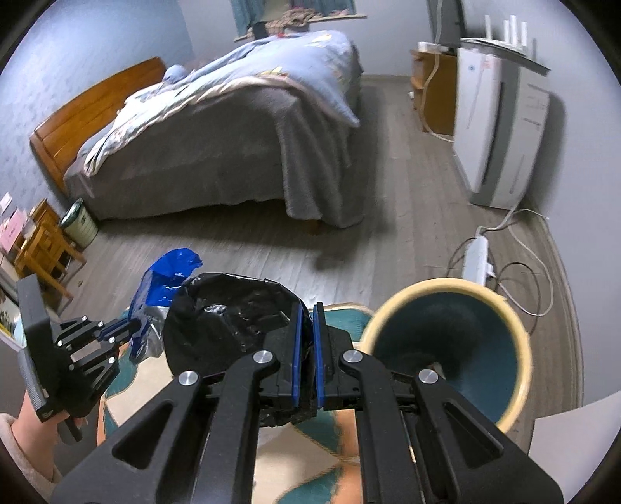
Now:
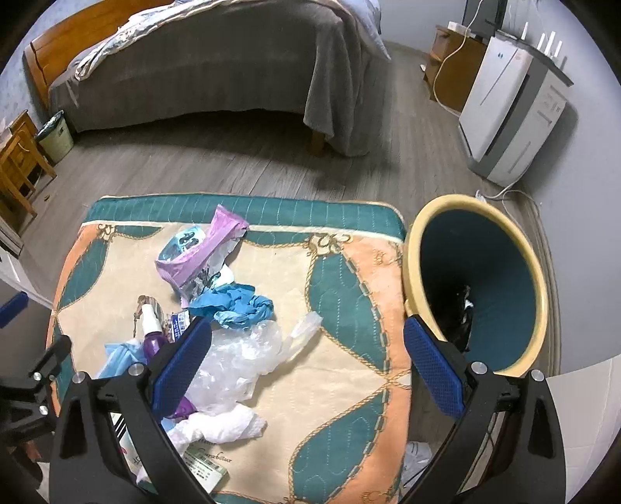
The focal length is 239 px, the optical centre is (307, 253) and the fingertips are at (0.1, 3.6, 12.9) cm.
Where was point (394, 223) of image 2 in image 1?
[357, 325]
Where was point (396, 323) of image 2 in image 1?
[348, 420]
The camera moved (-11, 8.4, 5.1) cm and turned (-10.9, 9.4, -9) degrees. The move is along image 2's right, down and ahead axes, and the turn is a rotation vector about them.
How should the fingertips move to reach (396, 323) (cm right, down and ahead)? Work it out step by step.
Match in image 1: (348, 420)
Lens distortion: large, but it has little effect on this depth
Corrected for the turn = (348, 420) rotated by (10.9, -9.4, 9) degrees = (286, 360)
Shift in x = 286 - 396 = -110 px
Pixels from centre = 286 - 307 = -21 px
Depth = (focal length * move right - pixels from centre * move ahead) / shift = (239 * (-11) - (-21) * 5.1) / (-110) = (-2629 - (-107.1)) / (-110) = -2521.9 / (-110) = 22.9 cm
Right of the camera ≈ 9.3 cm
Down from the camera ≈ 7.2 cm
From the fingertips = (right, down, depth) - fingertips = (9.3, 7.2, 22.9) - (0.1, 3.6, 12.9) = (9.2, 3.6, 10.0) cm
Is that point where the fingertips would close? no
